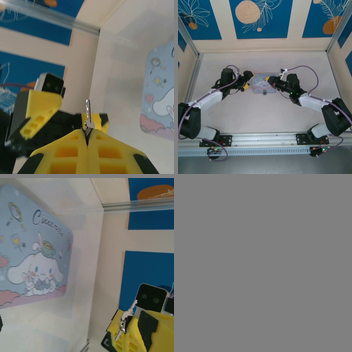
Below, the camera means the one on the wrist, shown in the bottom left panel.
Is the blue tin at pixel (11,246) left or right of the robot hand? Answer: Left
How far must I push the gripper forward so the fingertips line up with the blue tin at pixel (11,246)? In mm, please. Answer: About 77 millimetres
